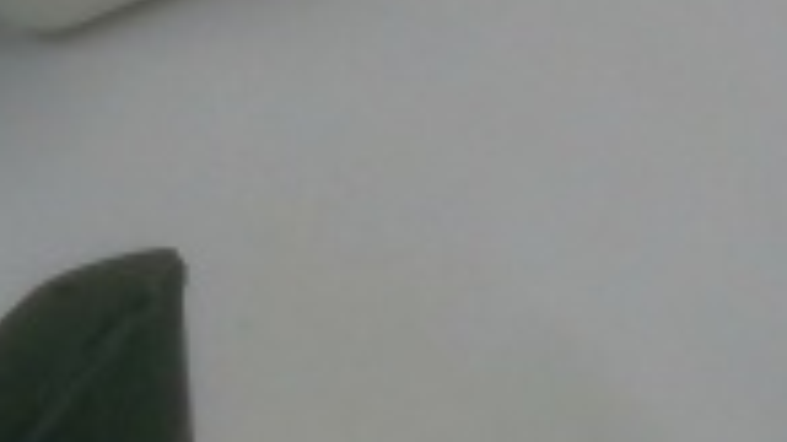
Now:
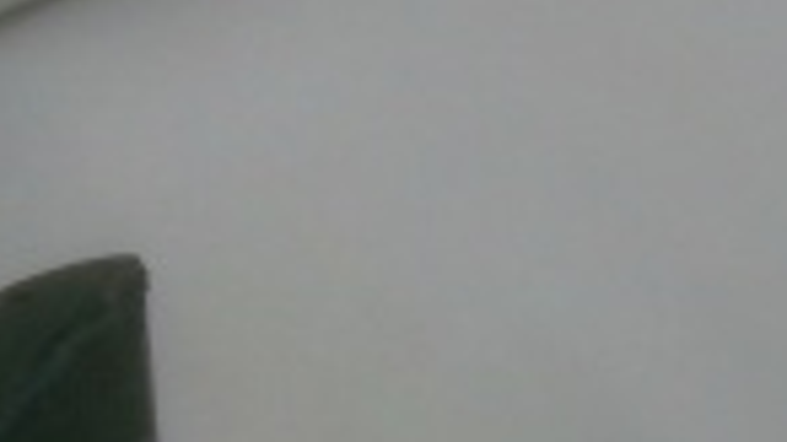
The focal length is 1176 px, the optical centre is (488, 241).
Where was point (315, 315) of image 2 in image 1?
[474, 341]
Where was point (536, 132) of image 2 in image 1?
[699, 156]
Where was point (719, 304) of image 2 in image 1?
out of view
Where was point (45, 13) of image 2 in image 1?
[174, 5]
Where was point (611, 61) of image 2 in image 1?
[775, 85]
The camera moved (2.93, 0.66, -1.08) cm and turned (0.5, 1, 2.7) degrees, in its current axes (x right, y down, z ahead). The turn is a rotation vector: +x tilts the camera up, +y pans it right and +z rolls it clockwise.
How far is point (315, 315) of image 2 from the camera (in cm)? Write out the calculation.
In image 1: (474, 341)
Lens distortion: small
Without the rotation = (474, 341) rotated by (-0.5, -1, -2.7) degrees = (458, 352)
Parallax in x = 458 − 315 = 143 px
Pixels from centre = 458 − 488 = -30 px
Depth = (focal length × move right − pixels from centre × move ahead) / parallax = (1176 × 2.93 − (-30) × (-1.08)) / 143 = (3445.68 − 32.4) / 143 = 3413.28 / 143 = 23.9 cm
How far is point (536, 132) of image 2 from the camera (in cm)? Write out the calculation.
In image 1: (699, 156)
Lens distortion: small
Without the rotation = (699, 156) rotated by (-0.5, -1, -2.7) degrees = (674, 157)
Parallax in x = 674 − 536 = 138 px
Pixels from centre = 674 − 488 = 186 px
Depth = (focal length × move right − pixels from centre × move ahead) / parallax = (1176 × 2.93 − 186 × (-1.08)) / 138 = (3445.68 − (-200.88)) / 138 = 3646.56 / 138 = 26.4 cm
